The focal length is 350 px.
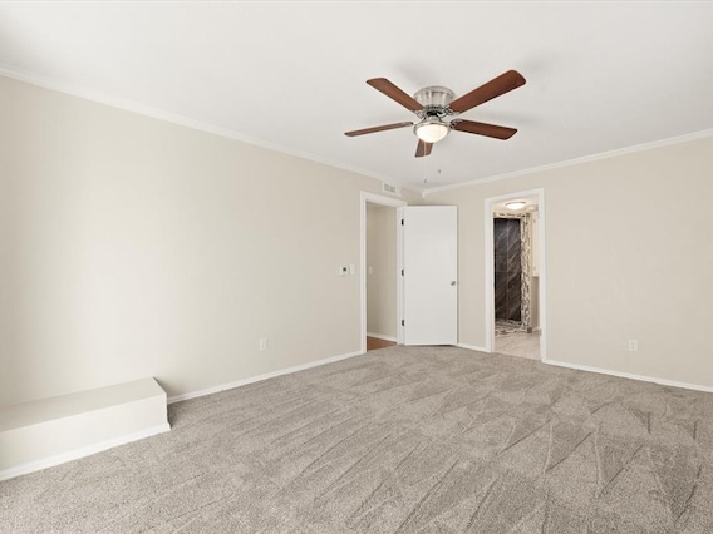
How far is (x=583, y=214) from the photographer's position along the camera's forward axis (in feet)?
12.9

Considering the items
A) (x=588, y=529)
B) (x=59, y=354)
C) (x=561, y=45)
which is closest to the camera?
(x=588, y=529)

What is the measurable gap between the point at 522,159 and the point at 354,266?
7.77 ft

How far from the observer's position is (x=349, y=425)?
2521 millimetres

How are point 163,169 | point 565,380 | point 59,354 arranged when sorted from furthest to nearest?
point 565,380
point 163,169
point 59,354

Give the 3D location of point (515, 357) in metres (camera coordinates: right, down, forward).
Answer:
(2.04, 1.17, 4.42)

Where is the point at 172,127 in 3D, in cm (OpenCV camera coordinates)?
(-157, -120, 300)

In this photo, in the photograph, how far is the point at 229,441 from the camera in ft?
7.63

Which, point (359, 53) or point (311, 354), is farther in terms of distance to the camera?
point (311, 354)

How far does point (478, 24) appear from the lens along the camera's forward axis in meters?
1.82

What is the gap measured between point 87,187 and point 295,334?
225 cm

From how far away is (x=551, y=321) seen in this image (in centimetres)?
415

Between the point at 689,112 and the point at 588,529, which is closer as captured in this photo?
the point at 588,529

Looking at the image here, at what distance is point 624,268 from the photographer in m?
3.64

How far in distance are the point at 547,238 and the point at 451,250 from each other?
130 cm

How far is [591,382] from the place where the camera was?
344cm

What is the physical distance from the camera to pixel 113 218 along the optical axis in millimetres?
2705

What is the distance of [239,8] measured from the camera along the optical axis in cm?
175

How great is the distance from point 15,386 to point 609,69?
436cm

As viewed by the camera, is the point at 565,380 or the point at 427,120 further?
the point at 565,380

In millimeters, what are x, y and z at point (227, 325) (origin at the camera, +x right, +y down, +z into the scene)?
(-1216, 554, 3315)

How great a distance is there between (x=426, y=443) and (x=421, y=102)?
2383mm

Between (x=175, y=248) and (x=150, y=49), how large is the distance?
149 cm
